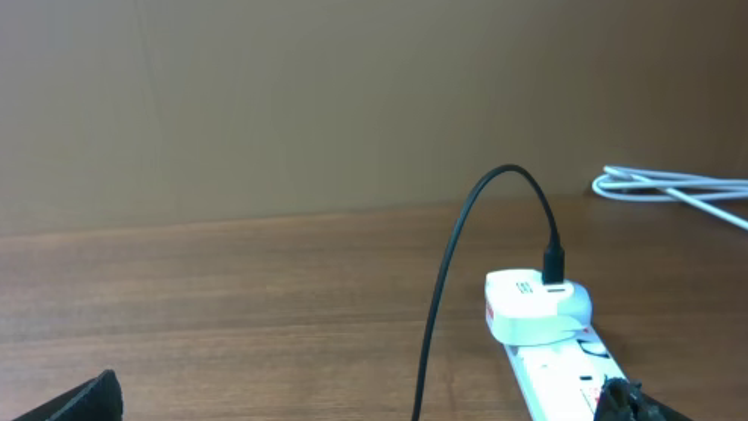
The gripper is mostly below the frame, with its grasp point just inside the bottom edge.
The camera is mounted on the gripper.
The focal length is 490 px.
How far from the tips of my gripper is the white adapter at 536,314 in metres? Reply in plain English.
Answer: Distance from the fingertips to the white adapter at 536,314: 0.26 m.
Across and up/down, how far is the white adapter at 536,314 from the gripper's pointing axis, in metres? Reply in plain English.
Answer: The gripper should go 0.12 m right and 0.12 m down.
